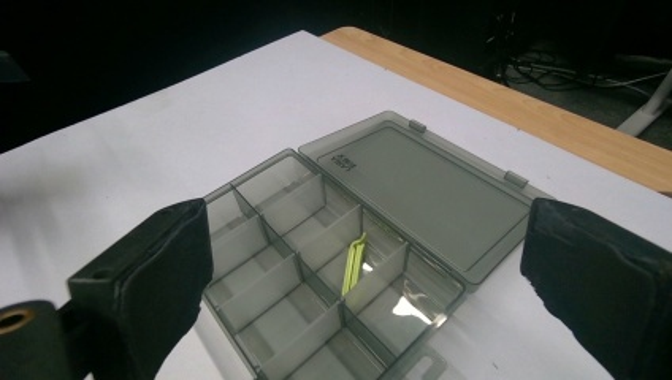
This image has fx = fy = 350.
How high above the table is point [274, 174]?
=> 2.6 centimeters
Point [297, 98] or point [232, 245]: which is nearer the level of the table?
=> Point [297, 98]
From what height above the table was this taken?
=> 24.7 centimeters
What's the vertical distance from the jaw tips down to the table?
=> 16.0 centimeters
